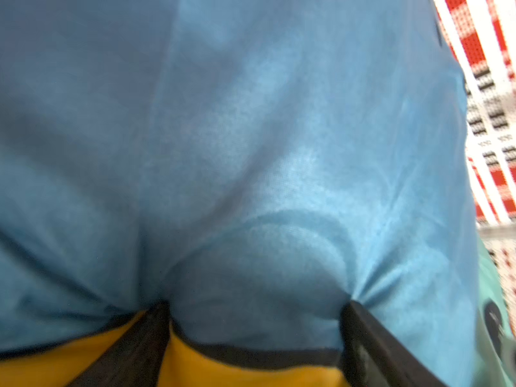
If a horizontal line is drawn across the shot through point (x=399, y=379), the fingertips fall above it.
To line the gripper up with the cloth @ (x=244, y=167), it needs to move 0.3 centimeters to the left.
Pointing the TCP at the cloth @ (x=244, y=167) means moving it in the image up.
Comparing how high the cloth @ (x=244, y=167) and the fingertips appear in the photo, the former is higher.
